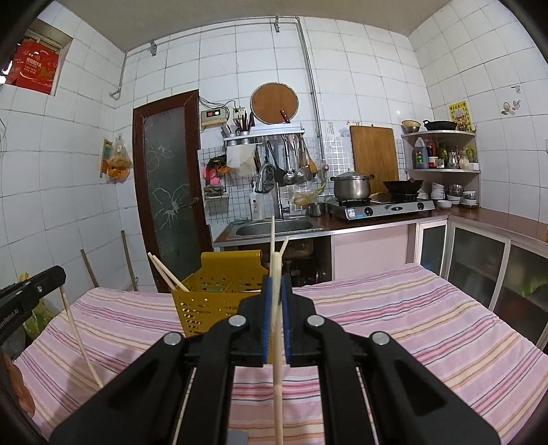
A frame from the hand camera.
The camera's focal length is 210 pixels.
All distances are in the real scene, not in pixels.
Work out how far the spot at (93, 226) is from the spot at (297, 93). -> around 1.94 meters
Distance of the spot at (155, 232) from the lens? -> around 1.64 meters
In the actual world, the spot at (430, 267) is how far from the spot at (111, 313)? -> around 1.70 meters
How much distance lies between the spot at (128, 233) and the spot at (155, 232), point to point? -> around 0.31 meters
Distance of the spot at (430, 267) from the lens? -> around 1.17 meters
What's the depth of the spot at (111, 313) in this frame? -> around 0.39 meters
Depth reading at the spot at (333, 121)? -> around 1.51 meters
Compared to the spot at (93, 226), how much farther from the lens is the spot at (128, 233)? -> around 0.41 meters
